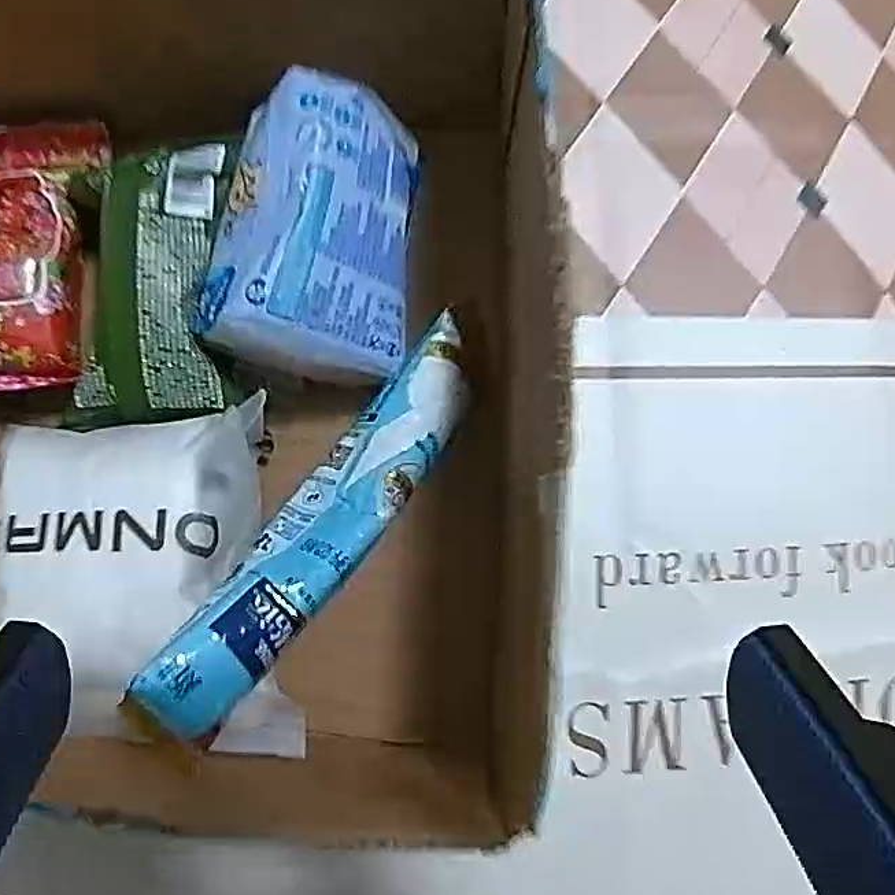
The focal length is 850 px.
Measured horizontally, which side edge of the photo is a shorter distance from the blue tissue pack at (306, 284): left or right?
left
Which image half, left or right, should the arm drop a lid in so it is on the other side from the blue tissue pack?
right
